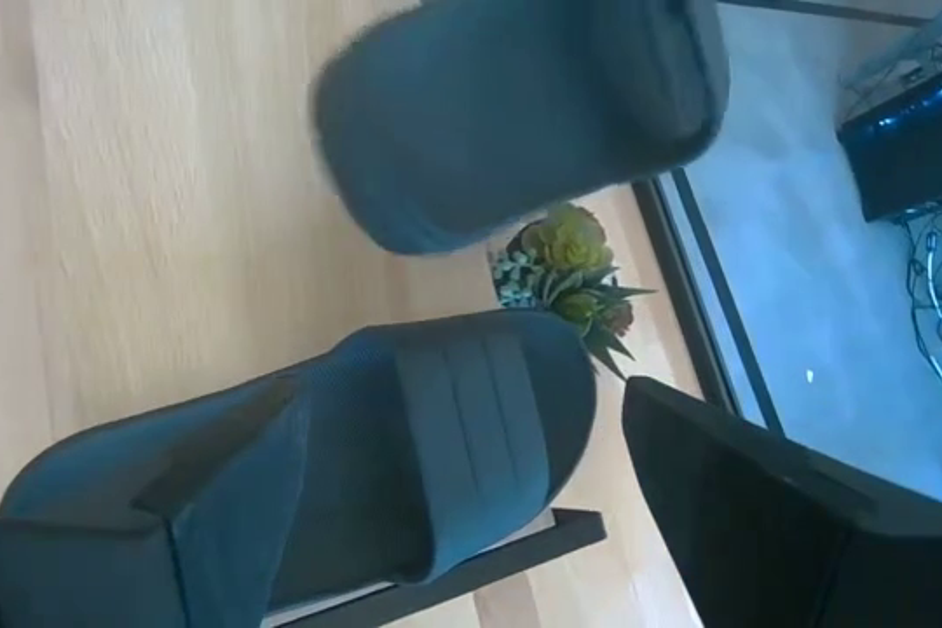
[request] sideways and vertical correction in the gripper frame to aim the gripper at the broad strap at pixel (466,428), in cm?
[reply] 0.5 cm to the right and 5.9 cm down
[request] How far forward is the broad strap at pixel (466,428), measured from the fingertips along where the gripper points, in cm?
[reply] Roughly 8.8 cm
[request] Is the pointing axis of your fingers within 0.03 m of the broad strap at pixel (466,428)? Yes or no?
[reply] No
